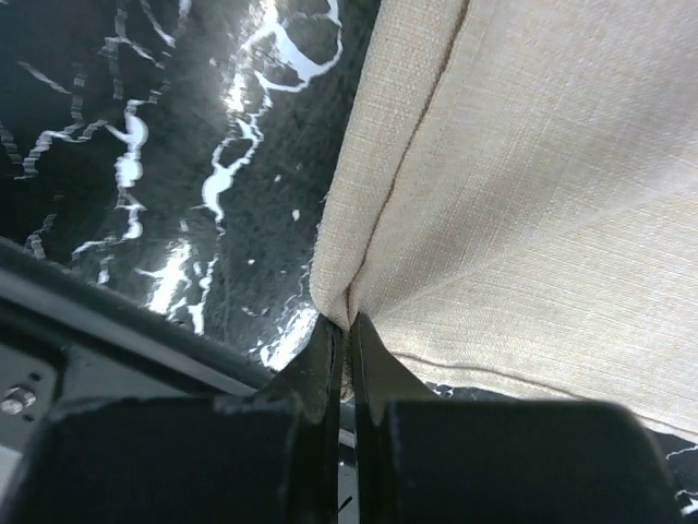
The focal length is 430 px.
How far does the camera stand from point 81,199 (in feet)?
0.549

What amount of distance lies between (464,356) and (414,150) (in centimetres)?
8.9

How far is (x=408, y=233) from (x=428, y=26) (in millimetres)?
60

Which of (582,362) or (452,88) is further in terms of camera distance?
(582,362)

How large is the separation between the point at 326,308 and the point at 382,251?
0.027 meters

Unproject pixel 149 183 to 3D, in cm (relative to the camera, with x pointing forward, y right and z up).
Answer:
(16.0, -7.7, 3.1)

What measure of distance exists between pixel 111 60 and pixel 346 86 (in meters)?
0.077

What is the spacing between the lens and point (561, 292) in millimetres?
159

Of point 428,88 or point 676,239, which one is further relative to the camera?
point 676,239

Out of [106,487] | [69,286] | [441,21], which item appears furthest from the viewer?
[69,286]

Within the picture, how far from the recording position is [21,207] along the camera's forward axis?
0.173m

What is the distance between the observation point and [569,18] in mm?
114

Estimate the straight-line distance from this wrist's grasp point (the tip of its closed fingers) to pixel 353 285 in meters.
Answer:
0.019

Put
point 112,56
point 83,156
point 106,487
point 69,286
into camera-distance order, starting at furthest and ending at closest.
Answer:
point 69,286 > point 83,156 > point 112,56 > point 106,487

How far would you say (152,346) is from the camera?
0.686ft

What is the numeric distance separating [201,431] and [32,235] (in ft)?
0.641

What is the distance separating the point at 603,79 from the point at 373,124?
6.8cm

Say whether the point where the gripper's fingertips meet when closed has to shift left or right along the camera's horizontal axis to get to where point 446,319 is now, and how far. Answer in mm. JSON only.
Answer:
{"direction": "right", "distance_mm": 38}

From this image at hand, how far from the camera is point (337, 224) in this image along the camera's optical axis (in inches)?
5.05

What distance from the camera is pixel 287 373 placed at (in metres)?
0.092

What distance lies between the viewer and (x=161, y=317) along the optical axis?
19.7 cm

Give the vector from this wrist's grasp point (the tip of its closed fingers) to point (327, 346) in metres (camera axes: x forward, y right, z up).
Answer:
(-0.040, -0.005, -0.001)

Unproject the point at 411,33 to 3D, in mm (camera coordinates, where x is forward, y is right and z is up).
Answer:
(112, 15, 61)

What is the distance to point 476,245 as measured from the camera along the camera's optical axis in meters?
0.149

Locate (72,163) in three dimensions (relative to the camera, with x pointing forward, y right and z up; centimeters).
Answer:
(16.0, -10.6, 3.9)

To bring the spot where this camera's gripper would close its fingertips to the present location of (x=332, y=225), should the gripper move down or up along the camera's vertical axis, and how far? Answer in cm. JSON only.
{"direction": "up", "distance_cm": 3.2}

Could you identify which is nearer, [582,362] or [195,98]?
[195,98]
